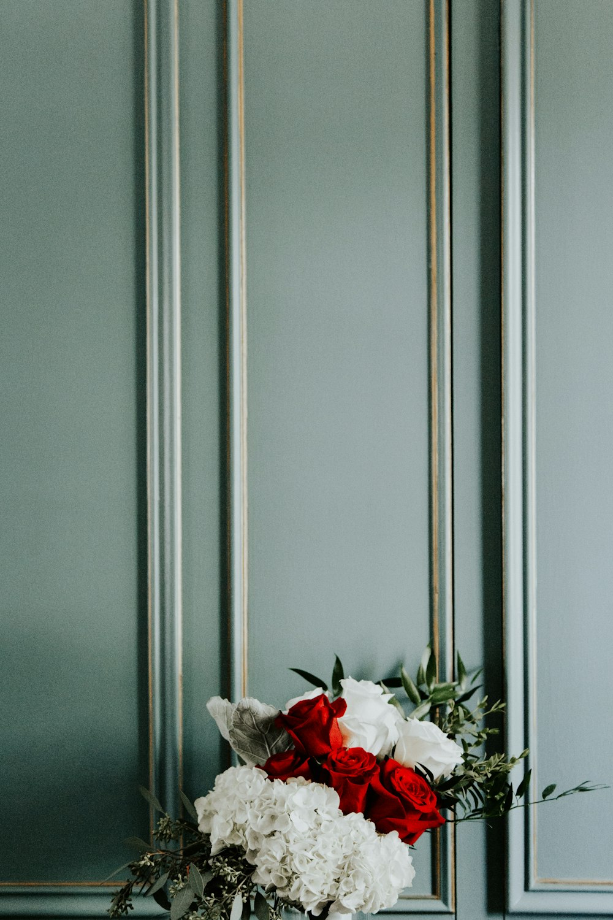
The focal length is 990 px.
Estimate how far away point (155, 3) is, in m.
0.998
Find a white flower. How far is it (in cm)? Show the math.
Location: (304, 842)
Opposite edges: (205, 796), (399, 890)
Size in the image = √((399 - 205)² + (890 - 796)²) = 216 px
True size ≈ 17.1 cm
Depth = focal length · true size / size in the image = 990 · 17.1 / 216 = 78.4 cm
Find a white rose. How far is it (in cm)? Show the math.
Location: (368, 717)
Opposite edges: (352, 677), (383, 755)
Size in the image = √((383 - 352)² + (755 - 677)²) = 84 px
True size ≈ 7.3 cm
Depth = focal length · true size / size in the image = 990 · 7.3 / 84 = 86.0 cm
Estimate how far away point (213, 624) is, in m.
0.996
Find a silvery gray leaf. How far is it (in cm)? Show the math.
Location: (257, 732)
Opposite edges: (243, 699), (266, 759)
Size in the image = √((266 - 243)² + (759 - 699)²) = 64 px
True size ≈ 5.5 cm
Depth = focal length · true size / size in the image = 990 · 5.5 / 64 = 85.1 cm
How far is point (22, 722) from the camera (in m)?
0.989
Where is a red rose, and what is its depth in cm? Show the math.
Location: (403, 802)
Opposite edges: (380, 765), (421, 835)
Size in the image = √((421 - 380)² + (835 - 765)²) = 81 px
True size ≈ 6.7 cm
Depth = focal length · true size / size in the image = 990 · 6.7 / 81 = 81.9 cm
